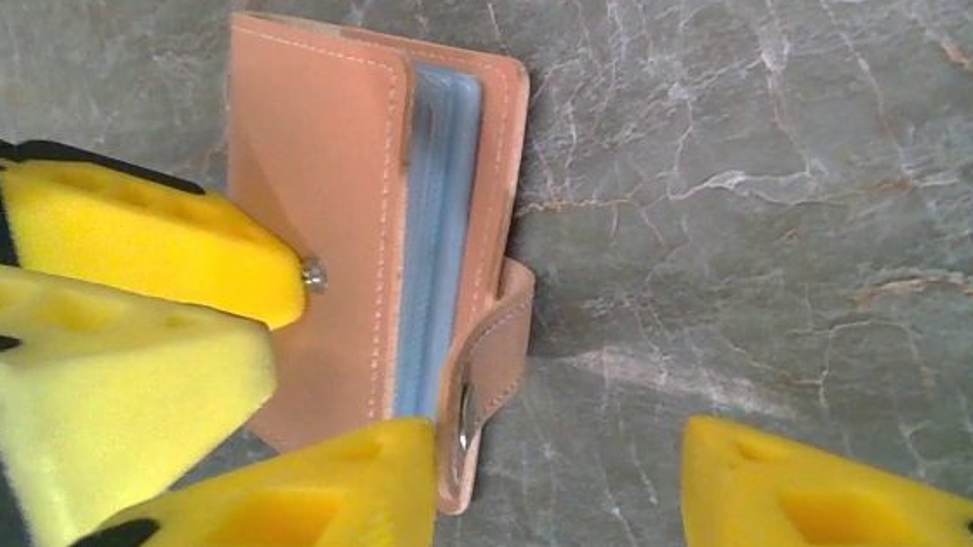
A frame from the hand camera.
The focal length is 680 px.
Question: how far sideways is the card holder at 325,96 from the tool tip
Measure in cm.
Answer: I'd say 4.7cm to the left.

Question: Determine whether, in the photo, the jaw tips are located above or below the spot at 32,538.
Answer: In the photo, the jaw tips are above the spot at 32,538.

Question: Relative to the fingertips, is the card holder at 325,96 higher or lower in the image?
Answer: The card holder at 325,96 is higher in the image.

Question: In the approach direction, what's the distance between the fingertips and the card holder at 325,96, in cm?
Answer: About 6.3cm.

